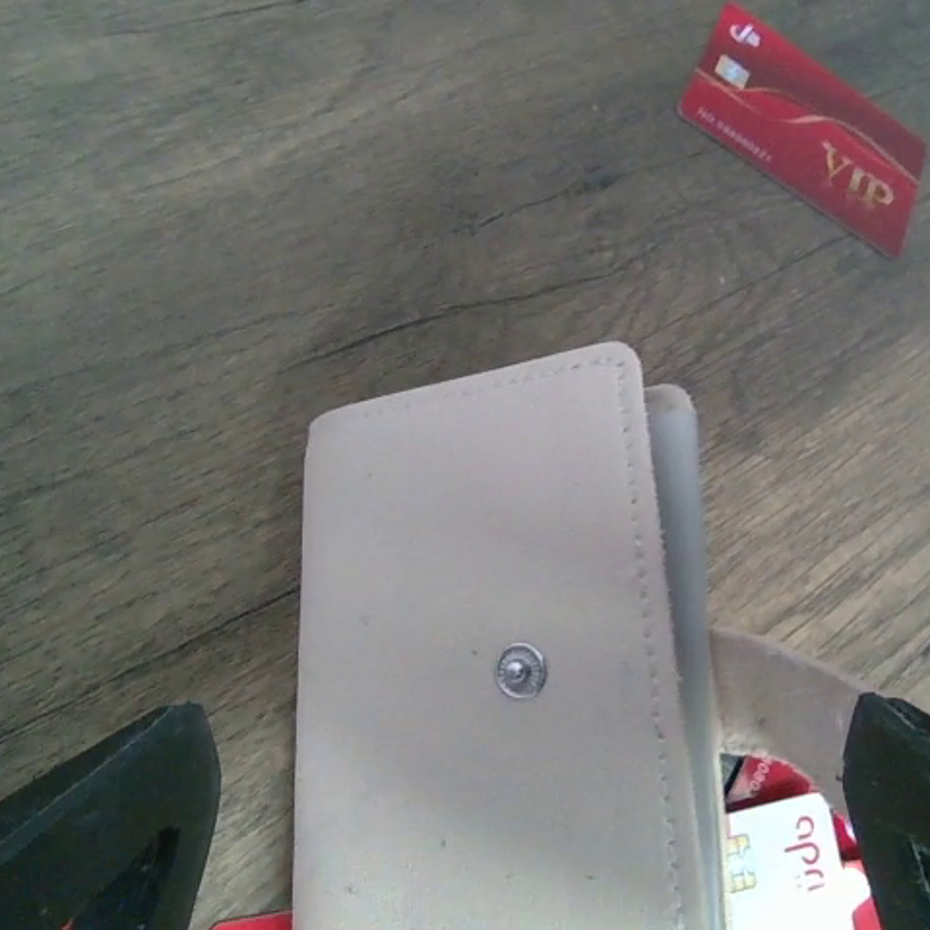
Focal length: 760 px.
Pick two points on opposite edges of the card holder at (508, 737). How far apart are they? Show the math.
True size ≈ 7.4 cm
Edges: (301, 637), (708, 637)
Apparent size = 708 − 301 = 407 px
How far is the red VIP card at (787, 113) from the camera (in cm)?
25.3
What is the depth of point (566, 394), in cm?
12.8
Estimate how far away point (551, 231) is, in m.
0.20
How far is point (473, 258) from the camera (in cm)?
18.9
